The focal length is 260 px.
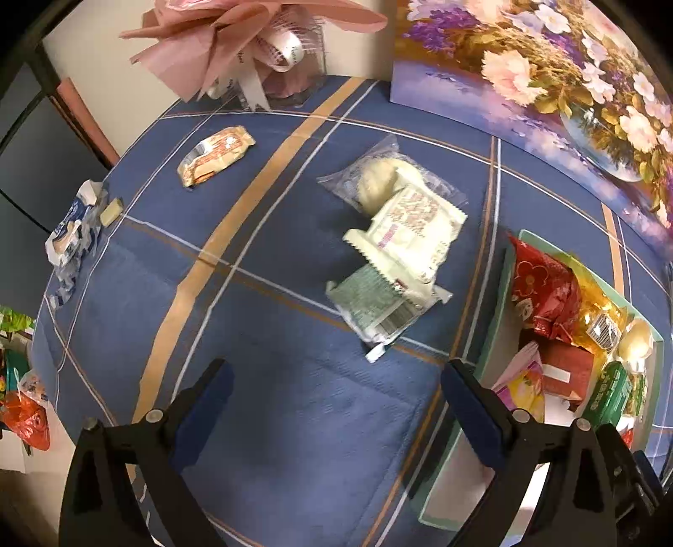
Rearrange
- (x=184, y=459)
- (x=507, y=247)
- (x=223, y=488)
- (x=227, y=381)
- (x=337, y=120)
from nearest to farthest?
(x=184, y=459), (x=227, y=381), (x=223, y=488), (x=507, y=247), (x=337, y=120)

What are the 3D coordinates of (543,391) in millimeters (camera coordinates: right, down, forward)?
(128, 64, 111)

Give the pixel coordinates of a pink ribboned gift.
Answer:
(252, 38)

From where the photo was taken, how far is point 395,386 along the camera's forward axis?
169 mm

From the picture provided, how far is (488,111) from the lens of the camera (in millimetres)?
230

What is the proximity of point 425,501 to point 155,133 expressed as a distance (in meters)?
0.646

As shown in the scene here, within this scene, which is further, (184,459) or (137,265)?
(137,265)

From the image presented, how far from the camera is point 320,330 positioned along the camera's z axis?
189 millimetres

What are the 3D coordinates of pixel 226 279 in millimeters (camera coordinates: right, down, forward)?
(-95, -8, 211)

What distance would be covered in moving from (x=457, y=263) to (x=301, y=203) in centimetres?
15.0

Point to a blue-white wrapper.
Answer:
(71, 235)

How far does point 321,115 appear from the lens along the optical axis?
0.287 metres

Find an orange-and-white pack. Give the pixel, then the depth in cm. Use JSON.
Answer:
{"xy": [214, 155], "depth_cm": 24.4}

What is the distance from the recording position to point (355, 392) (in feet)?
0.560

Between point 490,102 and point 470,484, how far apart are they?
1.322 ft

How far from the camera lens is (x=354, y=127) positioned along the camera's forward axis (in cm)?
27.0

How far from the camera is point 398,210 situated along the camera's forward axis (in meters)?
0.159

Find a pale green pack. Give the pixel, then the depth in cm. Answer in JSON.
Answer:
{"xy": [370, 303], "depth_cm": 16.6}

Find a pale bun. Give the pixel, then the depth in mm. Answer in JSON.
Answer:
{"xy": [378, 180], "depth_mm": 192}

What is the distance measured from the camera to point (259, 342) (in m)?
0.189

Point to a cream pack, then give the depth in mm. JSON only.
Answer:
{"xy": [414, 235], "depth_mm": 155}

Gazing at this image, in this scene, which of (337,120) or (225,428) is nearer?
(225,428)

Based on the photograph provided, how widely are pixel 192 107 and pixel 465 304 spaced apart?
1.868 feet
